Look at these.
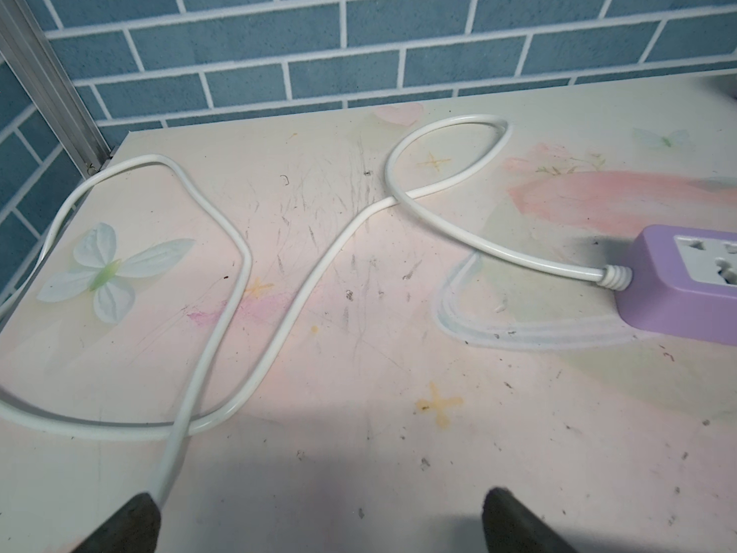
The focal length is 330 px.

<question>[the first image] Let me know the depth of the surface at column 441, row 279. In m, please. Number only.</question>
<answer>0.231</answer>
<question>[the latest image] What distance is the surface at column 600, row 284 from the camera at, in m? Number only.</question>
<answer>0.228</answer>
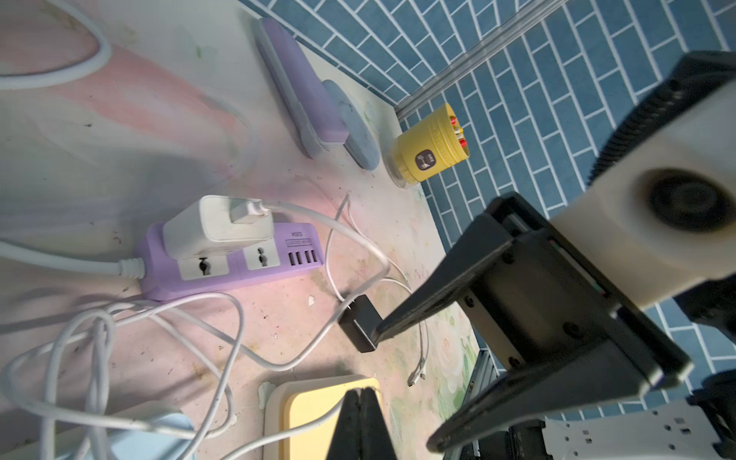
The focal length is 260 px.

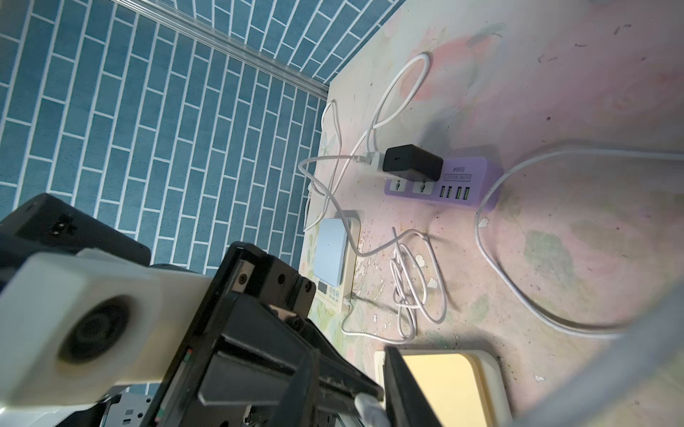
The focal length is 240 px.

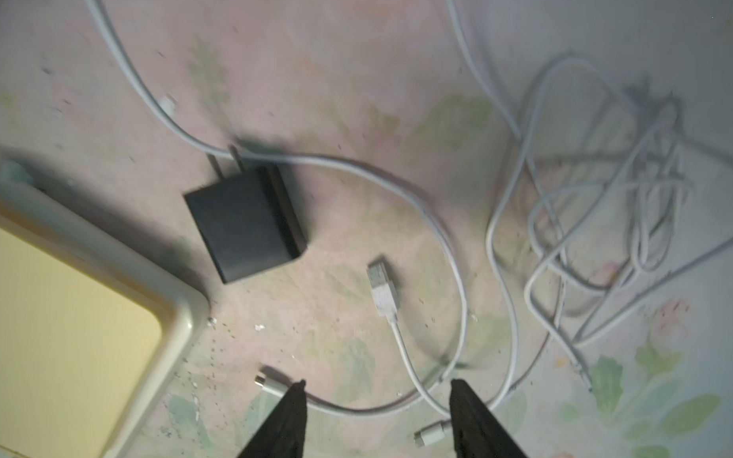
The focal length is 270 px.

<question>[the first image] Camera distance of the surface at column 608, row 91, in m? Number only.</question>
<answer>0.404</answer>
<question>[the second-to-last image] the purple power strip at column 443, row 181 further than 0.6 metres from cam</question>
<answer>no</answer>
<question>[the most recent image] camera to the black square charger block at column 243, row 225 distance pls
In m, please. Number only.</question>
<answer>0.145</answer>
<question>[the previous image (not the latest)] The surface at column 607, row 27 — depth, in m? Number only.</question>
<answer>0.199</answer>
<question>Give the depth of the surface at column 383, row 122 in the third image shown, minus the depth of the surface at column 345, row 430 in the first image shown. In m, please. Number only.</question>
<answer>0.296</answer>
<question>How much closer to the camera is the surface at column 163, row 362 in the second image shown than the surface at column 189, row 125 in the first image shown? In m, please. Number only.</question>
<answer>0.193</answer>
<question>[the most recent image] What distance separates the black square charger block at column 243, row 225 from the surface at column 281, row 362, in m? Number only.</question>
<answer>0.101</answer>
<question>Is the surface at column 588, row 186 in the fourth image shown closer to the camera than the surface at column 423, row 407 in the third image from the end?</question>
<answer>yes</answer>
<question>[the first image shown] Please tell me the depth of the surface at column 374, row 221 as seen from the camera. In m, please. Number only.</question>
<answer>0.268</answer>
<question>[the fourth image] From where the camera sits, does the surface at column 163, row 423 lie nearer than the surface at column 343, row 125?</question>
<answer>no</answer>
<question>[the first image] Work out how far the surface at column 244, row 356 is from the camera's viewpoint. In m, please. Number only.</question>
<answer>0.188</answer>
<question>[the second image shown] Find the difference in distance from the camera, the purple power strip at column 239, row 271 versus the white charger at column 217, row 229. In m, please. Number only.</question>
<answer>0.061</answer>
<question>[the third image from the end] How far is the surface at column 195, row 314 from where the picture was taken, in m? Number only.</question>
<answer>0.200</answer>
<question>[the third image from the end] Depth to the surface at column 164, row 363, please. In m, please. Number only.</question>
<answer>0.177</answer>
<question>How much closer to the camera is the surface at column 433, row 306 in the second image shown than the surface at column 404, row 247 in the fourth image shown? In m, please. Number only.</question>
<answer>0.029</answer>
